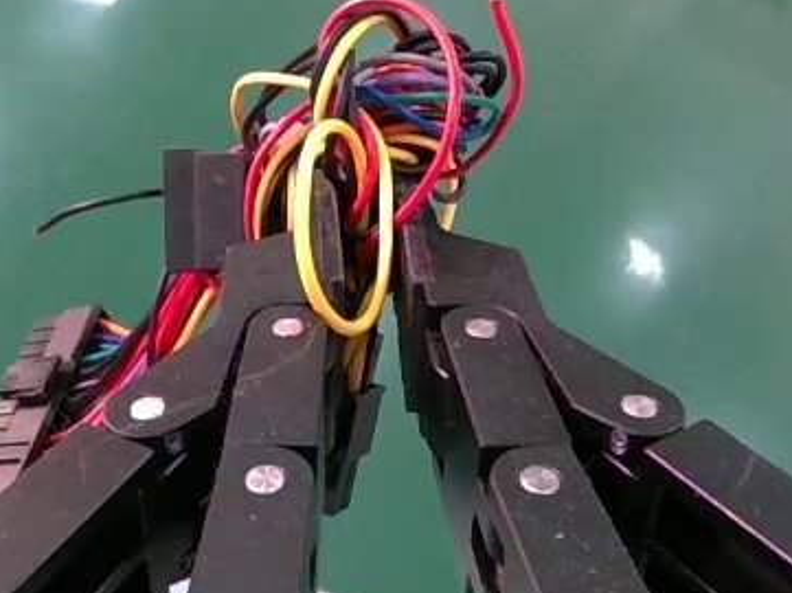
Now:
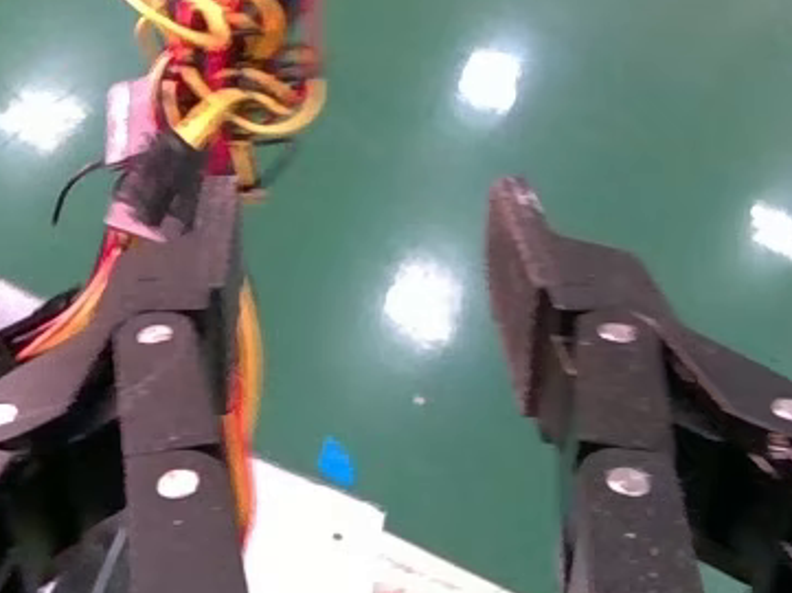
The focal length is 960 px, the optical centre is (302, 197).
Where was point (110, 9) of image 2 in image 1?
out of view
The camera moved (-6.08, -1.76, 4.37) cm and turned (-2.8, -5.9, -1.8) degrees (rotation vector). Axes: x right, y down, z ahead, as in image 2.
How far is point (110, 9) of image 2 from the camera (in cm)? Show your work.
Same point in image 1: out of view, so can't triangulate
Depth by eye ≈ 184.1 cm
